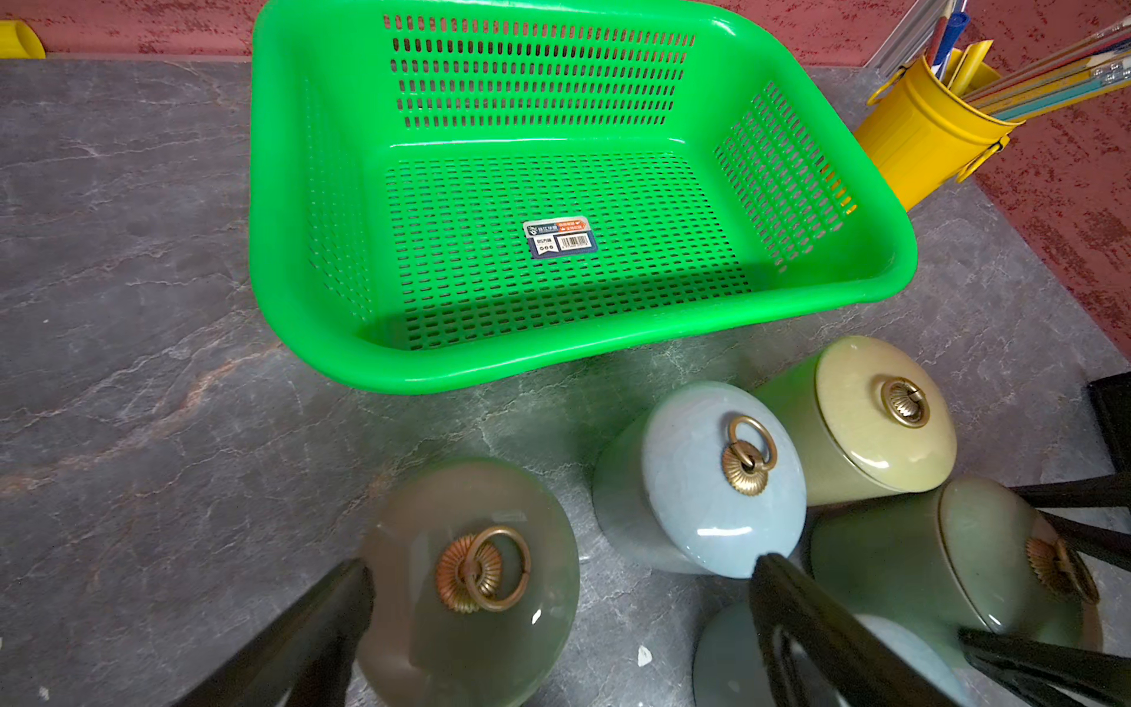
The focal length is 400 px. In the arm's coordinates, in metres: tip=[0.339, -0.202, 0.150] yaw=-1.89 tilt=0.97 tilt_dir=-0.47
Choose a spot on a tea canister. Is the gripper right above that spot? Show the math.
Tea canister: pixel (857, 403)
Going straight down, the gripper lands at: (533, 574)
Error right in the picture: about 0.163 m
Error up in the picture: about 0.071 m
Picture right, in the arm's axes = (cos(yaw), sin(yaw)) = (cos(-1.89), sin(-1.89)) = (-0.314, -0.949)
Picture up, in the arm's axes = (-sin(yaw), cos(yaw)) = (0.949, -0.314)
Move = error right * picture right + error up * picture up = 0.163 * (-0.314, -0.949) + 0.071 * (0.949, -0.314) = (0.016, -0.177) m
Target = tip + move = (0.339, -0.202) + (0.016, -0.177) = (0.355, -0.379) m
Length of the move = sqrt(0.016^2 + (-0.177)^2) = 0.178 m
Lined up (within 0.02 m)? 0.178 >= 0.02, so no
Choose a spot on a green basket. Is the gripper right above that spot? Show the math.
Green basket: pixel (445, 124)
Going straight down, the gripper lands at: (533, 574)
Error right in the picture: about -0.070 m
Error up in the picture: about 0.301 m
Picture right, in the arm's axes = (cos(yaw), sin(yaw)) = (cos(-1.89), sin(-1.89)) = (-0.314, -0.949)
Picture up, in the arm's axes = (-sin(yaw), cos(yaw)) = (0.949, -0.314)
Move = error right * picture right + error up * picture up = -0.070 * (-0.314, -0.949) + 0.301 * (0.949, -0.314) = (0.308, -0.028) m
Target = tip + move = (0.339, -0.202) + (0.308, -0.028) = (0.647, -0.230) m
Length of the move = sqrt(0.308^2 + (-0.028)^2) = 0.309 m
Lined up (within 0.02 m)? 0.309 >= 0.02, so no
